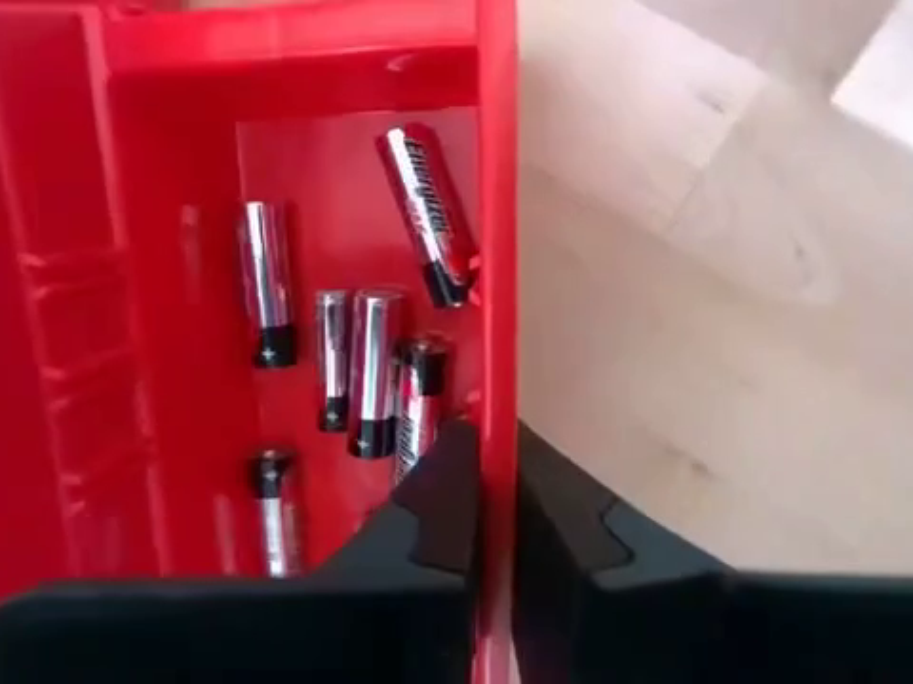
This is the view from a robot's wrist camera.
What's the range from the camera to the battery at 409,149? 15.9 centimeters
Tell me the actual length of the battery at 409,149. 4.8 centimeters
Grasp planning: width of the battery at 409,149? 1.6 centimeters
